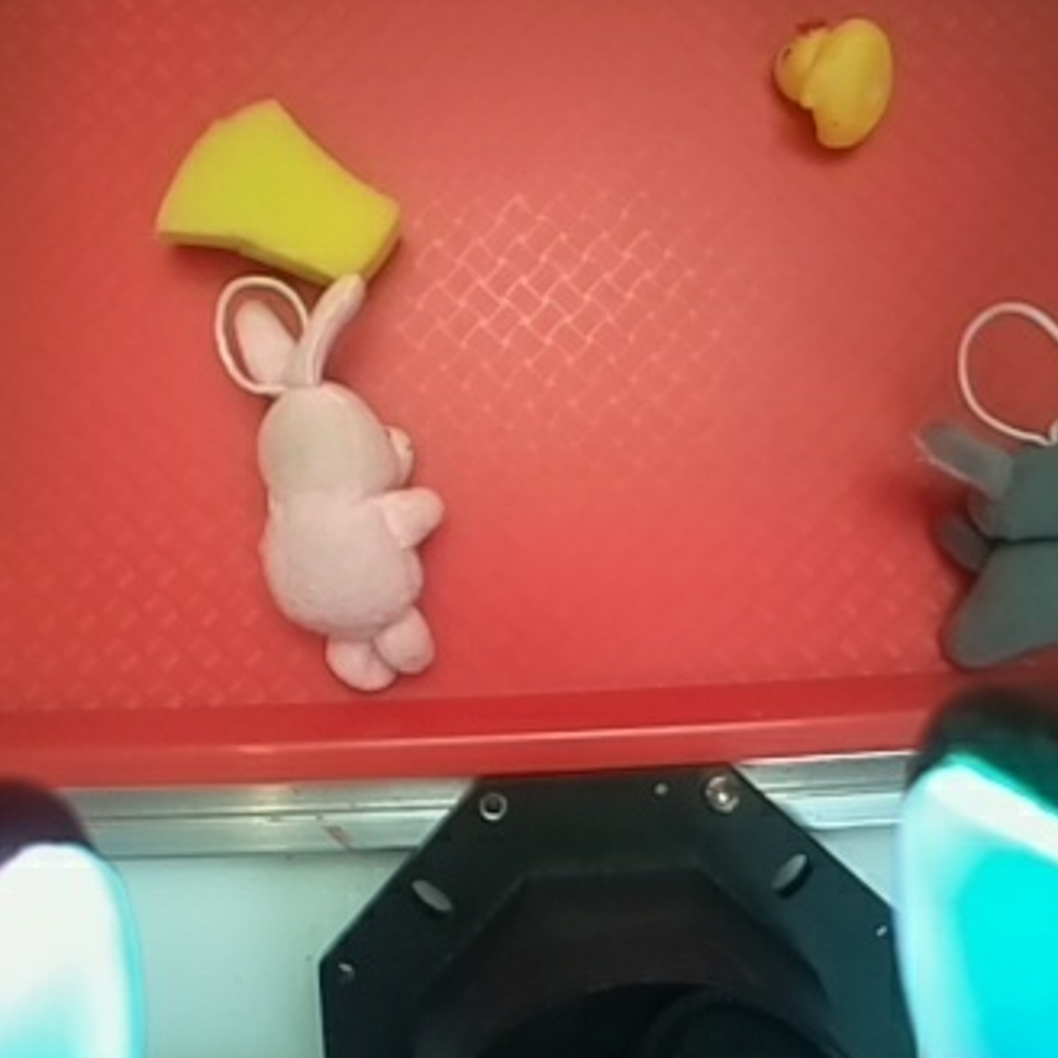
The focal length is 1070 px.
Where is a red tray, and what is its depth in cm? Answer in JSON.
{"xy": [517, 727], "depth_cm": 28.0}
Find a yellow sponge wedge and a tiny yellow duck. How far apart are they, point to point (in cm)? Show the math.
Yellow sponge wedge: at (282, 195), depth ≈ 27.5 cm
Tiny yellow duck: at (840, 79), depth ≈ 28.3 cm
Difference in the image plane ≈ 15.2 cm
Depth difference = 28.3 - 27.5 = 0.8 cm
Straight-line distance = √(difference in the image plane² + depth difference²) = √(15.2² + 0.8²) = 15.2 cm
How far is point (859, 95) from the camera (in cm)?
28.5
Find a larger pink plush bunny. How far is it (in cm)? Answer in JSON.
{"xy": [333, 501], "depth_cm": 26.9}
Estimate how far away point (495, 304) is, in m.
0.301
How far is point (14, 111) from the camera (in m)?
0.301
